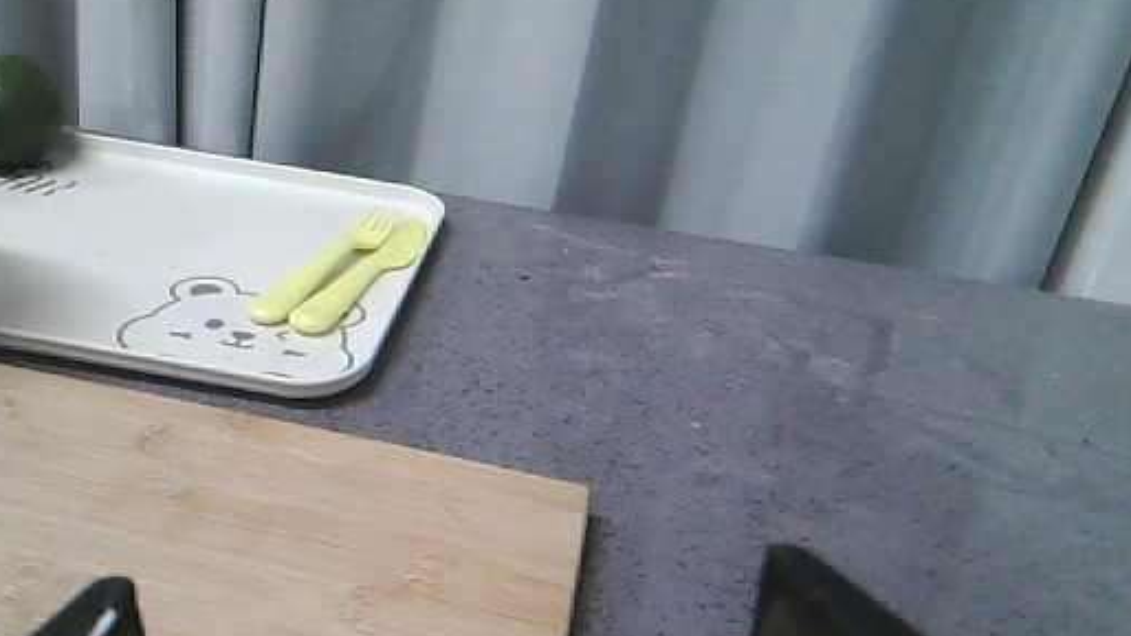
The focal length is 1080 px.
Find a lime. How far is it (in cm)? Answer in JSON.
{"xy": [7, 106], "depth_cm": 66.6}
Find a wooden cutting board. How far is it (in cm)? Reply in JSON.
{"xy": [359, 601], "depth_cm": 35.8}
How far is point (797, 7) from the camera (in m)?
0.685
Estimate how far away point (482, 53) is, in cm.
75.3
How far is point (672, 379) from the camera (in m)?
0.548
